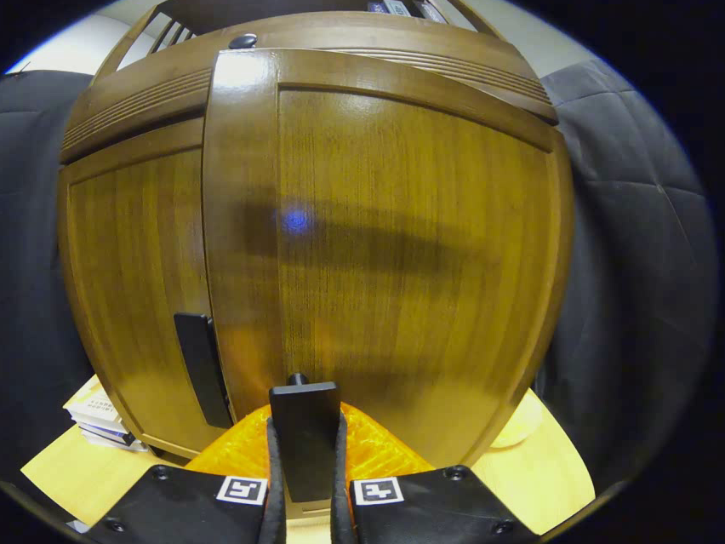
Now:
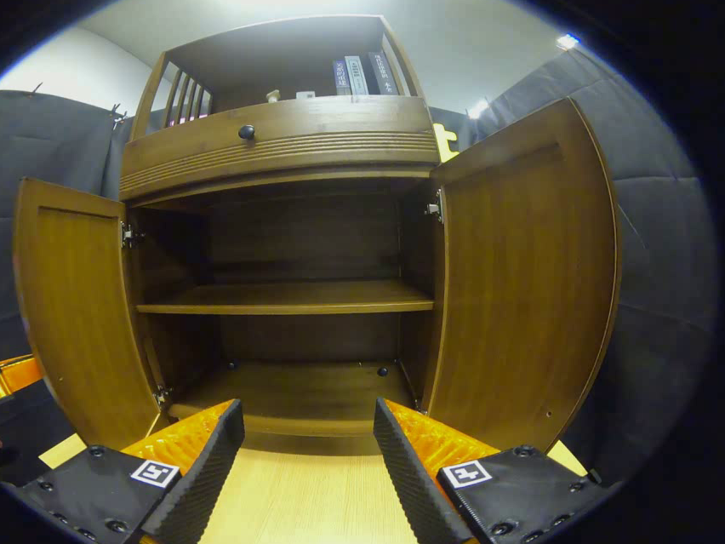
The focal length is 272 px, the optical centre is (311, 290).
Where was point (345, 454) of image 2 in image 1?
hidden
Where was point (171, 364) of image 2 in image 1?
hidden
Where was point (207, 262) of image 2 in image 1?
hidden
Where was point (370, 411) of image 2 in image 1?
hidden
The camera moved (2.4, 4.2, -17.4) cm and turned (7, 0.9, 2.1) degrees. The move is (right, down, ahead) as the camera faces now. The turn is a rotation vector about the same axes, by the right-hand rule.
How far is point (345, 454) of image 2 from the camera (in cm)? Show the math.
Same point in image 1: hidden, so can't triangulate
Depth ≈ 47.3 cm
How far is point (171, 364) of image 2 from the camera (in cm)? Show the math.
Same point in image 1: hidden, so can't triangulate
Depth ≈ 55.6 cm
